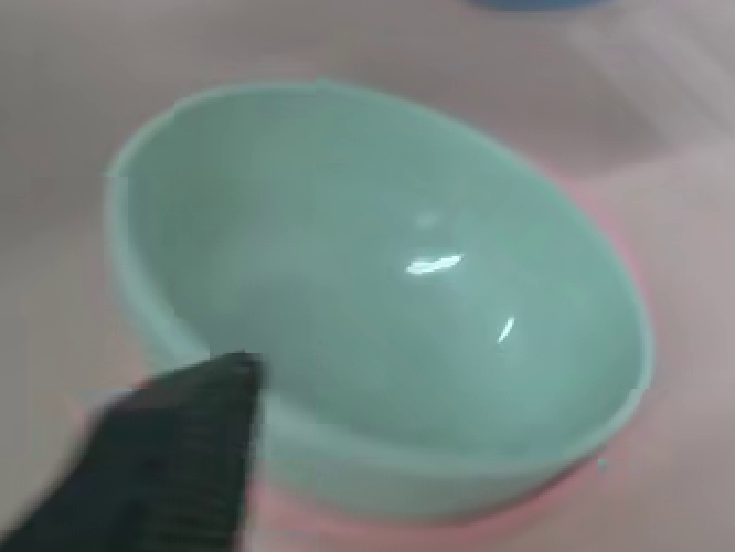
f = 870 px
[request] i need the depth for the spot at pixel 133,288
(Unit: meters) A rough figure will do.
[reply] 0.18
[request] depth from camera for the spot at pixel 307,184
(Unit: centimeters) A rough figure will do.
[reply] 25
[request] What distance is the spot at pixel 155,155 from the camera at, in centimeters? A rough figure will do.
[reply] 21
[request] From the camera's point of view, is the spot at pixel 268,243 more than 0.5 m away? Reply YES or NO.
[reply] NO
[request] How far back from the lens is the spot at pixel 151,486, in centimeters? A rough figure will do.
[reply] 7
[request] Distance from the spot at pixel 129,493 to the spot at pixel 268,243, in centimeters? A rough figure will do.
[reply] 19
